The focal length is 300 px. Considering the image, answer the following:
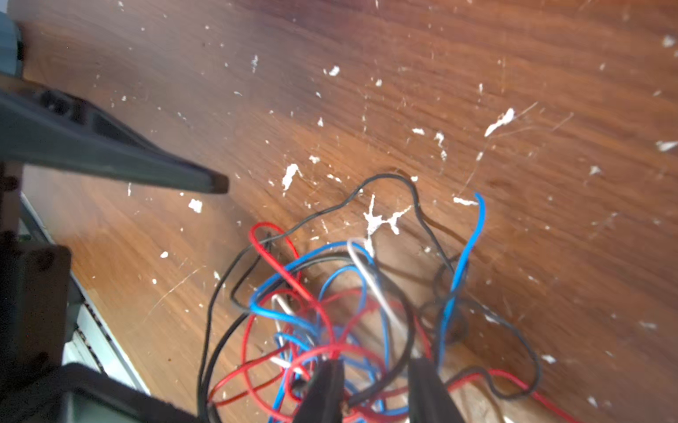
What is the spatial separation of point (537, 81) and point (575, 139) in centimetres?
2.5

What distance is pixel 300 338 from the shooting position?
15.2cm

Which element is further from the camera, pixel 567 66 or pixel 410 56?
pixel 410 56

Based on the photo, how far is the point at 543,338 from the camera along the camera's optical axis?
10.4cm

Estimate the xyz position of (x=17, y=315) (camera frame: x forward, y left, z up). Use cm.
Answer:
(11.9, 11.7, -3.6)

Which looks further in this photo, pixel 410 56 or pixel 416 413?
pixel 410 56

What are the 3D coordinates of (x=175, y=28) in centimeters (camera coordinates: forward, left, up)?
(22.4, 11.8, 12.5)

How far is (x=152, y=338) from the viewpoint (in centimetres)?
22.8

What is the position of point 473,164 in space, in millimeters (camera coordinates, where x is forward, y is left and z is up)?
(118, -56, 18)

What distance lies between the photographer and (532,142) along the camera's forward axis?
107mm

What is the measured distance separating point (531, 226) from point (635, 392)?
59 millimetres

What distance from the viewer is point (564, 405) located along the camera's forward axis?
10.0cm

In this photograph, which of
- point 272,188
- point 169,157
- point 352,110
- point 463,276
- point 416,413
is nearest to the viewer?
point 416,413

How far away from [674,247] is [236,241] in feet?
0.644

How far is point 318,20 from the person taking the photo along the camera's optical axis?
160 millimetres

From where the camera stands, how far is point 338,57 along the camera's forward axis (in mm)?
152

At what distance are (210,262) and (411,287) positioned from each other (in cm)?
13.4

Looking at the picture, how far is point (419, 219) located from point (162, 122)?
0.204 meters

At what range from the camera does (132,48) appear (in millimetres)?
253

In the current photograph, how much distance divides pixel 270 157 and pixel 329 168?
0.041 meters

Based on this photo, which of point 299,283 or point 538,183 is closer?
point 538,183

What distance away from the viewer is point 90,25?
0.290 meters

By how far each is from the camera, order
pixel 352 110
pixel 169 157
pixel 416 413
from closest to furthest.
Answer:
pixel 416 413 → pixel 169 157 → pixel 352 110
